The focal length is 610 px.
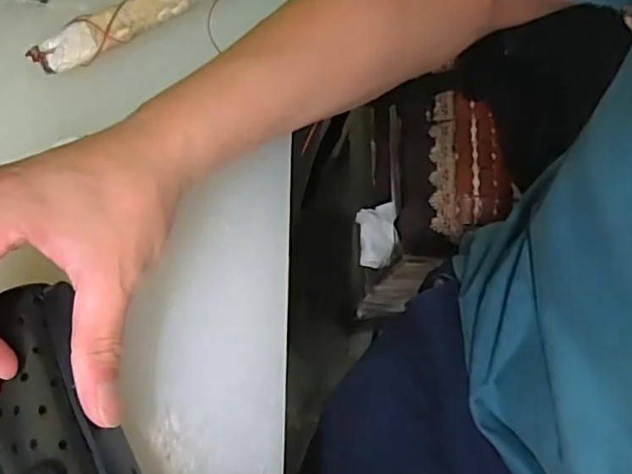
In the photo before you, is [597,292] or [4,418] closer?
[4,418]

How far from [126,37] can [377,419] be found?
0.333m

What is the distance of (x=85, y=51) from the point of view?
383 millimetres

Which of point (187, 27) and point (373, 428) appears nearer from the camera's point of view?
point (187, 27)

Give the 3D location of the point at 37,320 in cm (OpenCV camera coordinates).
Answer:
(-13.4, 4.0, 28.2)

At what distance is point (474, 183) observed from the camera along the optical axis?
654mm

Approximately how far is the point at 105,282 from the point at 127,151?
6.2 cm

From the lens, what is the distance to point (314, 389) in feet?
3.463

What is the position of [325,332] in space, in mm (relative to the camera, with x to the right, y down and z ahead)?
(13, 169, 1097)

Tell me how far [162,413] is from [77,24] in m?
0.255

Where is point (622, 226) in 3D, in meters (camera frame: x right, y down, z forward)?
(0.132, -0.005, 0.286)

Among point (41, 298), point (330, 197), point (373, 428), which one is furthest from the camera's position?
point (330, 197)

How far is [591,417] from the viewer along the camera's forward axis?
1.133 ft

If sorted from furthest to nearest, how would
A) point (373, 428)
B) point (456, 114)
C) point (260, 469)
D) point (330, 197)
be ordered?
point (330, 197), point (456, 114), point (373, 428), point (260, 469)

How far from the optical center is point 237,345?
35.1 cm

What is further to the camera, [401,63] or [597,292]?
[401,63]

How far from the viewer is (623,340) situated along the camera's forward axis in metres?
0.308

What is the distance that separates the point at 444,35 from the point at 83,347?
261mm

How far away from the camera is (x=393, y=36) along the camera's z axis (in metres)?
0.349

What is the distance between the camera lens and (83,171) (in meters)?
0.265

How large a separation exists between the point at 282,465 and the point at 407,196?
0.396 meters

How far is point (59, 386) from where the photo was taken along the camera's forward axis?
269 millimetres

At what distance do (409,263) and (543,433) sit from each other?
394mm
